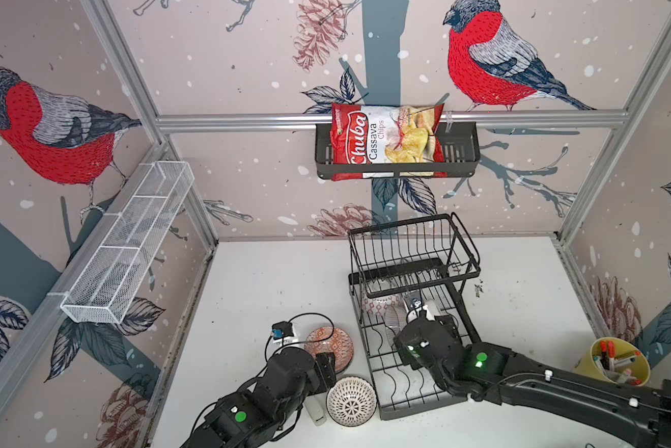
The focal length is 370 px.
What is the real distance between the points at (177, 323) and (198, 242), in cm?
28.8
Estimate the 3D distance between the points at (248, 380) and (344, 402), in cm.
34.3
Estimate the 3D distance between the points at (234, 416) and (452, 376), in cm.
32.7
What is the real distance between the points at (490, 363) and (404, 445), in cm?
39.7
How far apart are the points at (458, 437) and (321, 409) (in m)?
0.315
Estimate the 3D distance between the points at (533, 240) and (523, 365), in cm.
80.8
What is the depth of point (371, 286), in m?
1.015
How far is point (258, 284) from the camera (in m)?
1.121
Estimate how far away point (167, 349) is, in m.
1.022
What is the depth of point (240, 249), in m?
1.237
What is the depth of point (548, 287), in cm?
110.3
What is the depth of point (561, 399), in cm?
48.1
